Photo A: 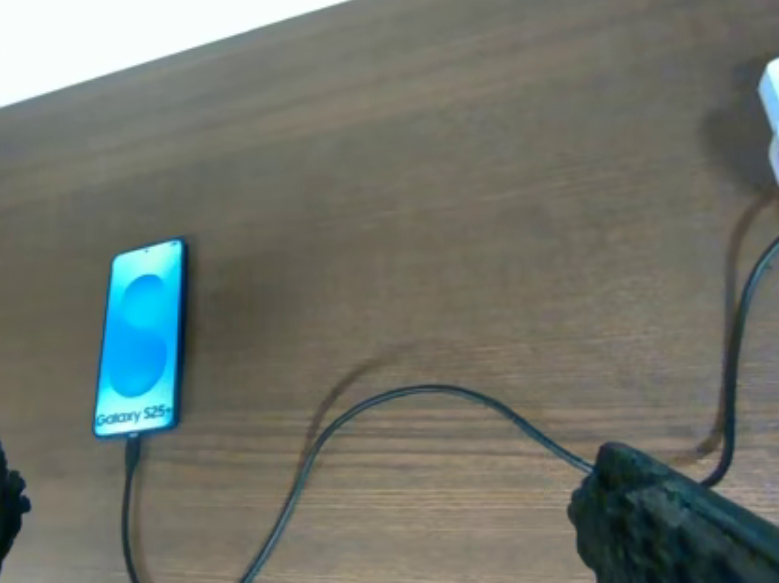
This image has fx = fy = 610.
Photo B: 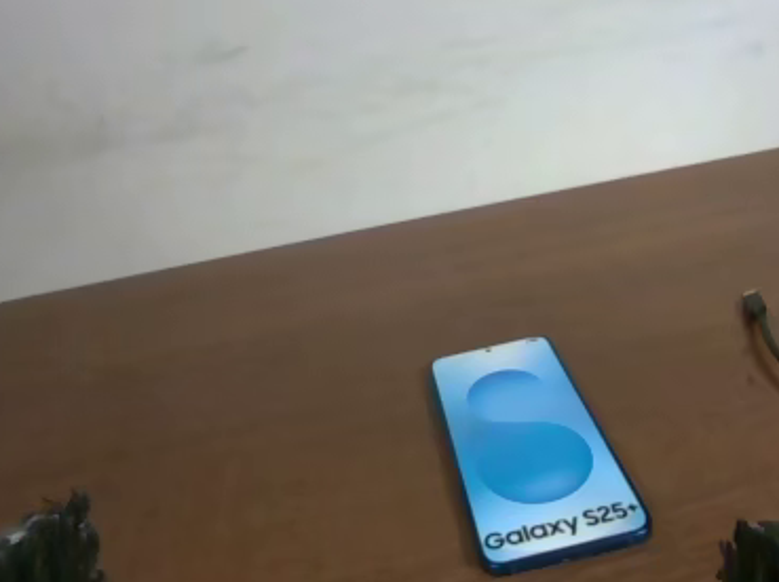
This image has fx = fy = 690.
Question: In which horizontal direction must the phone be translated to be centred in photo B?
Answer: left

